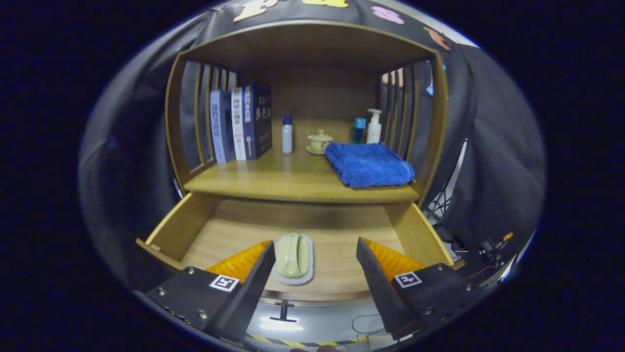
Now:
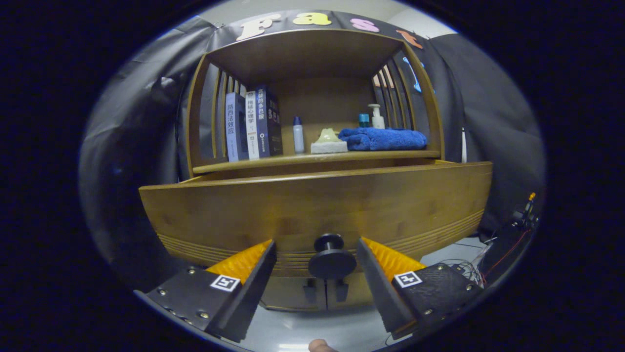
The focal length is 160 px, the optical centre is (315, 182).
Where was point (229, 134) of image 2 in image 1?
[215, 136]
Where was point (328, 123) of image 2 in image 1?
[322, 121]
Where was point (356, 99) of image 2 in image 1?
[357, 96]
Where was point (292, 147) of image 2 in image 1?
[280, 147]
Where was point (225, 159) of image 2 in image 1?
[213, 162]
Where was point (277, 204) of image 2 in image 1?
hidden
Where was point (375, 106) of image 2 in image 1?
[375, 112]
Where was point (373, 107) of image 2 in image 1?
[373, 113]
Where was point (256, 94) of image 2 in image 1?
[242, 91]
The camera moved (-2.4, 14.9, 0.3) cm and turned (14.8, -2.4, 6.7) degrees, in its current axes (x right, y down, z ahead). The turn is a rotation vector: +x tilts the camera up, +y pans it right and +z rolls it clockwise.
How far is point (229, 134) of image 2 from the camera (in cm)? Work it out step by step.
In image 1: (215, 136)
Lens distortion: too large to triangulate
Estimated depth ≈ 39.9 cm
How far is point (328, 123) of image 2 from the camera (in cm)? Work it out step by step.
In image 1: (322, 121)
Lens distortion: too large to triangulate
Estimated depth ≈ 56.8 cm
